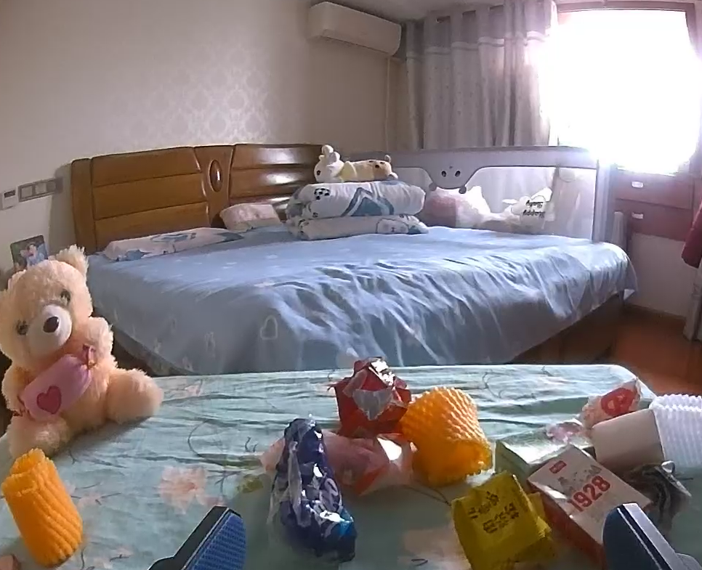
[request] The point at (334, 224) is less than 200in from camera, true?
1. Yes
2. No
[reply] 1.
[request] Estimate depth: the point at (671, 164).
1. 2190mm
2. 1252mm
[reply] 1.
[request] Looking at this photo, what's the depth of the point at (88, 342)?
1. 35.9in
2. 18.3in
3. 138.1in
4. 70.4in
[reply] 2.
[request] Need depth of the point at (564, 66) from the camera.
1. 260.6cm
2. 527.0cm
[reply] 1.
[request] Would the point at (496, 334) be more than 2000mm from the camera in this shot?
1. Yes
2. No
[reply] 2.
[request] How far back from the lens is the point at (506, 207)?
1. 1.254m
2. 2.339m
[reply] 2.
